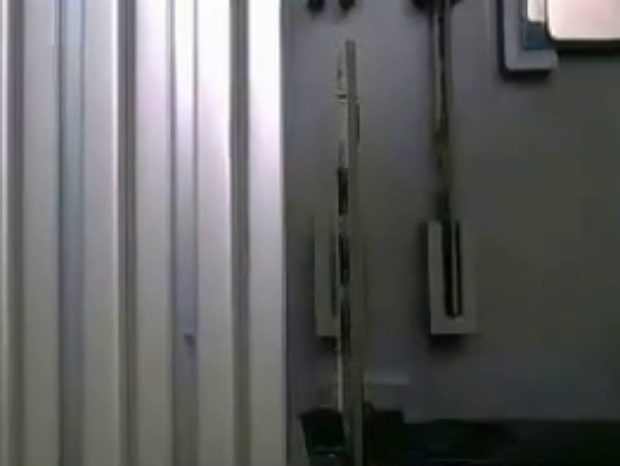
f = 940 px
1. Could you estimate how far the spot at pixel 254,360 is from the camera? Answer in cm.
Estimated at 32.7 cm.
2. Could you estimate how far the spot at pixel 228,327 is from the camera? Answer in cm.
Estimated at 32.7 cm.
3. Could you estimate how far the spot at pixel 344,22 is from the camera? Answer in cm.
Estimated at 31.7 cm.
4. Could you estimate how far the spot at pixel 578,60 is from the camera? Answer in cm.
Estimated at 31.6 cm.
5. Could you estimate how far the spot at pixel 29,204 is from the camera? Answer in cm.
Estimated at 32.5 cm.
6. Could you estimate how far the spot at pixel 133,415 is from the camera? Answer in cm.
Estimated at 32.8 cm.
